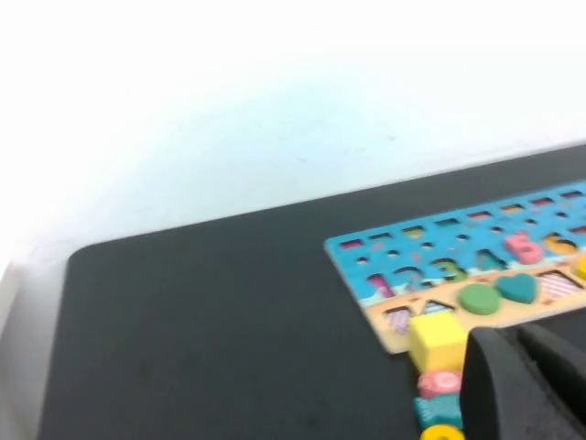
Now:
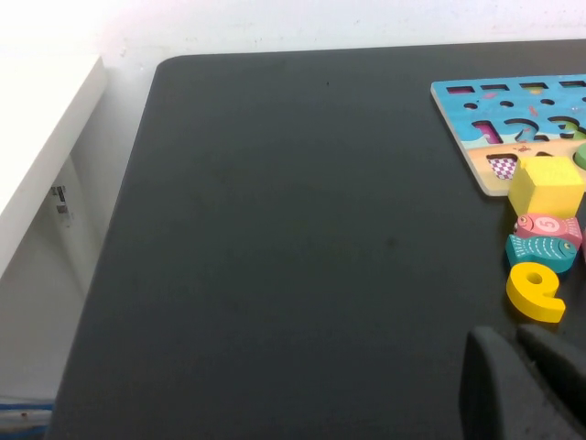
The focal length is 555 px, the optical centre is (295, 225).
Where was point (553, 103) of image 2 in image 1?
[432, 245]
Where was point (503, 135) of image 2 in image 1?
[395, 286]
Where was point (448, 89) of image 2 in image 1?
[340, 245]
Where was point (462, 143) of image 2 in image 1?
[361, 301]
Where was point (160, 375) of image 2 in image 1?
out of view
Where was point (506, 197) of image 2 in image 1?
[407, 352]
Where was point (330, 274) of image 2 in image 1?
out of view
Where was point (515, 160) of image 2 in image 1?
[409, 312]
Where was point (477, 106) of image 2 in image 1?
[368, 259]
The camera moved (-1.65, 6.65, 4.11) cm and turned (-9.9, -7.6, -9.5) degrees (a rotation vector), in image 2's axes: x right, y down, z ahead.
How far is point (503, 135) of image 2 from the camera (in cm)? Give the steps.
Same point in image 1: (395, 286)
Lens distortion: small
Corrected for the turn = (395, 286) rotated by (9.9, 7.6, 9.5) degrees = (468, 213)
Disparity in y = 213 - 135 = 78 px
Pixels from centre = 213 - 225 = -12 px
Depth = (focal length · move down - pixels from centre · move ahead) / disparity = (555 · 6.65 - (-12) · 4.11) / 78 = (3690.75 - (-49.32)) / 78 = 3740.07 / 78 = 47.9 cm
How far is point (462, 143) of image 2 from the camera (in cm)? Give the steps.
Same point in image 1: (361, 301)
Lens distortion: small
Corrected for the turn = (361, 301) rotated by (9.9, 7.6, 9.5) degrees = (430, 222)
Disparity in y = 222 - 143 = 79 px
Pixels from centre = 222 - 225 = -3 px
Depth = (focal length · move down - pixels from centre · move ahead) / disparity = (555 · 6.65 - (-3) · 4.11) / 79 = (3690.75 - (-12.33)) / 79 = 3703.08 / 79 = 46.9 cm
